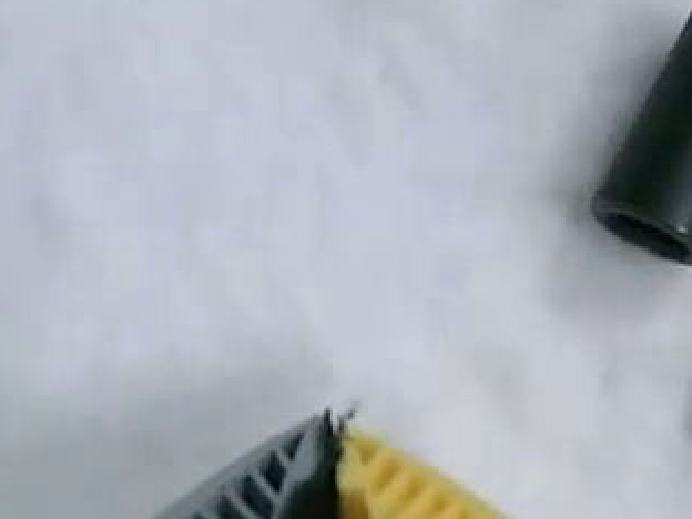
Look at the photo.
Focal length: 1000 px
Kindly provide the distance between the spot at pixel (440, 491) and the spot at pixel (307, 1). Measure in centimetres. Approximately 8.0 centimetres.
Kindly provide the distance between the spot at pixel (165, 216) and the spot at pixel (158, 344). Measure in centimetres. Approximately 1.9 centimetres.
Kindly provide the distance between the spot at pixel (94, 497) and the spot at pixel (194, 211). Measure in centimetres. Approximately 4.4 centimetres.
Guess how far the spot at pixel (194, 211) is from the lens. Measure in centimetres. Approximately 15.1 centimetres.
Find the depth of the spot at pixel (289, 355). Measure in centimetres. Approximately 14.6 centimetres.
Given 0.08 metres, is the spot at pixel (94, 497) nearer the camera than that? No.
